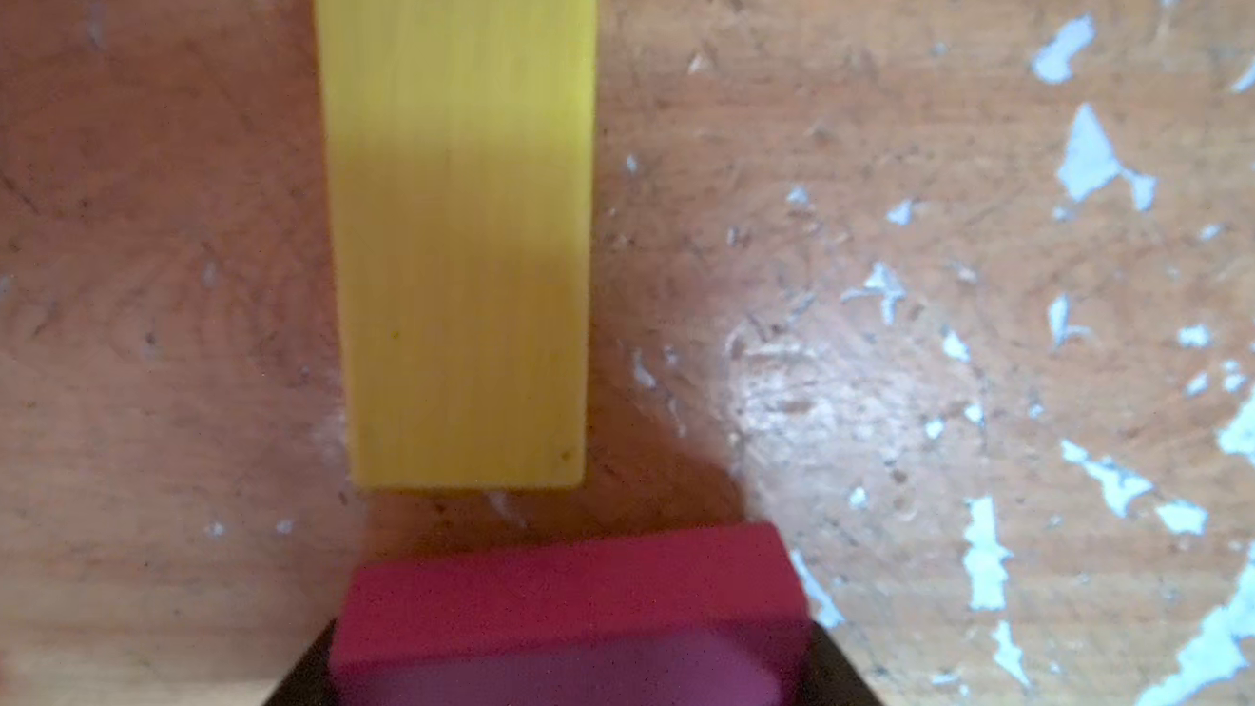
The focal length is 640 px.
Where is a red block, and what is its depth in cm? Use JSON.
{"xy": [619, 651], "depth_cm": 7.9}
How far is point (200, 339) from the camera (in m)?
0.086
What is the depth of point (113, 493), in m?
0.091
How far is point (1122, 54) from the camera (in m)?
0.082
